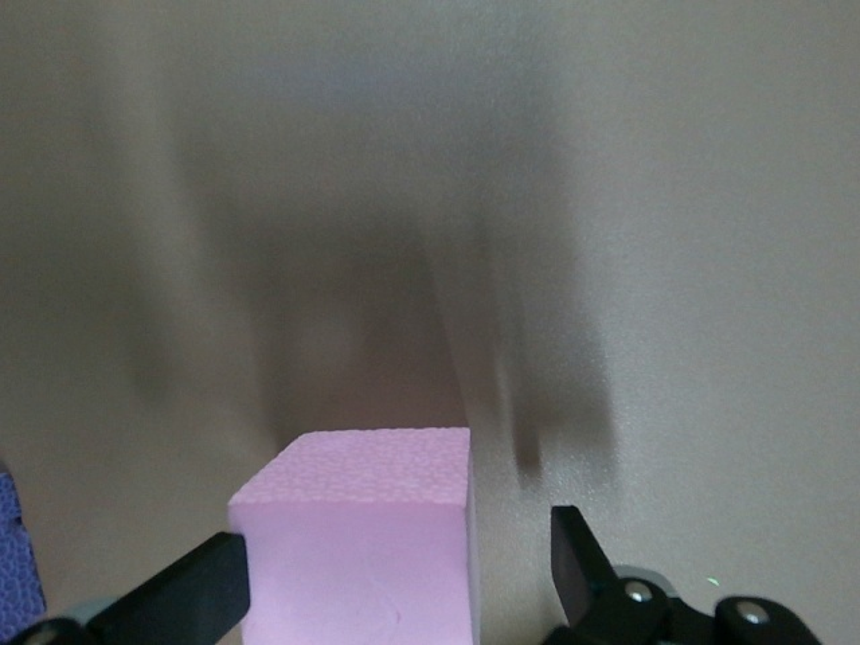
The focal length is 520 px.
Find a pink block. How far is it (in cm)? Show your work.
Position in the image: (354, 523)
Edge pixels: (247, 540), (471, 536)
Span in pixels = √((471 − 247)² + (540 − 536)²) = 224 px
True span ≈ 5.4 cm
Depth = focal length × true span / span in pixels = 520 × 5.4 / 224 = 12.5 cm
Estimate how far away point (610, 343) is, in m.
0.17
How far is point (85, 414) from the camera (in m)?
0.19
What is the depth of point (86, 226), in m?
0.18
